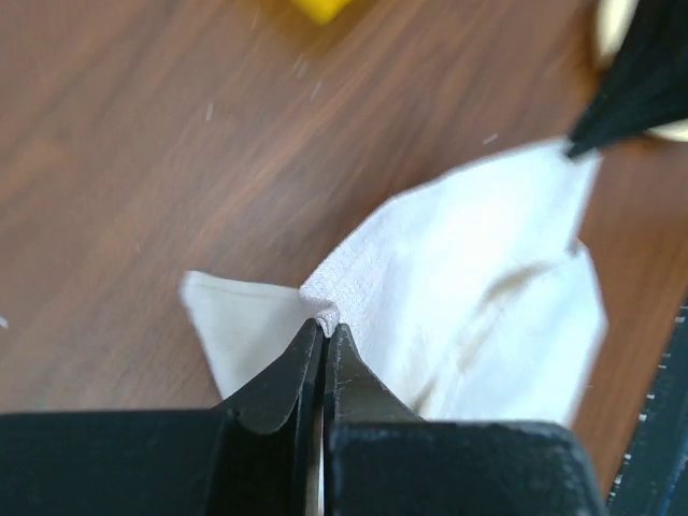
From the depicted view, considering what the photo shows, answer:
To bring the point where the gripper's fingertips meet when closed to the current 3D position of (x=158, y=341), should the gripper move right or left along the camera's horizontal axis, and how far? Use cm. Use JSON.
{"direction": "left", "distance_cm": 12.3}

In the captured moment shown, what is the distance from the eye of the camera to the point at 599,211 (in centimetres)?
42.4

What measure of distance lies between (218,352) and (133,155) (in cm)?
15.0

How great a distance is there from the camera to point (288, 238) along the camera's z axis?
319 mm

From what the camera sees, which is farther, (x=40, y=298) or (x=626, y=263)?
(x=626, y=263)

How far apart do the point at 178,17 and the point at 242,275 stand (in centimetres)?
19.9

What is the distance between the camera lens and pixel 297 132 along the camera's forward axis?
0.330 m

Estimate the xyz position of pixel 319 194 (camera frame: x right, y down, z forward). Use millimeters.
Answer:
(-25, -53, 331)

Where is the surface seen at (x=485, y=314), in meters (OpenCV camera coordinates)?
(0.101, 0.040, 0.316)

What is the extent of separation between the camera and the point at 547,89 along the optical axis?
419mm

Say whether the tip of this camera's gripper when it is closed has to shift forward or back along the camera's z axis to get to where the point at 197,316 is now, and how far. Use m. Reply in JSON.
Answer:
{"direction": "forward", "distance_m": 0.145}

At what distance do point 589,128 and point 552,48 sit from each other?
246 mm

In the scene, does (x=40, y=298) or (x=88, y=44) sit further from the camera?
(x=88, y=44)

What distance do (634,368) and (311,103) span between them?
40.4 cm

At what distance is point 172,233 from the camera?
29.4 centimetres

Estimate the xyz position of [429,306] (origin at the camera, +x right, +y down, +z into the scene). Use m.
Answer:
(0.055, 0.032, 0.293)

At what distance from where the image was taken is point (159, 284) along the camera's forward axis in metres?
0.288

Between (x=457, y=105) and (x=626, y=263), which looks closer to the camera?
(x=457, y=105)

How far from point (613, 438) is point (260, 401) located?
445 millimetres

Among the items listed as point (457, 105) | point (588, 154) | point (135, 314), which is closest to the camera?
point (588, 154)

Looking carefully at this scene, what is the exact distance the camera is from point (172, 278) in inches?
11.45

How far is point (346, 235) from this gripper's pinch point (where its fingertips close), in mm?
192

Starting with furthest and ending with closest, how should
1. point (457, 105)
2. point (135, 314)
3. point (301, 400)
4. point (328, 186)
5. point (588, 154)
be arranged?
point (457, 105) > point (328, 186) > point (135, 314) > point (588, 154) > point (301, 400)

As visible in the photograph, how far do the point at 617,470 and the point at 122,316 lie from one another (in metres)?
0.457

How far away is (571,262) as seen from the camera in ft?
1.164

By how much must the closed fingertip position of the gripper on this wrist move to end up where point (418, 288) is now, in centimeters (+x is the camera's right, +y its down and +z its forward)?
(5.4, -0.6, 13.9)

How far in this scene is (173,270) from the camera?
0.291m
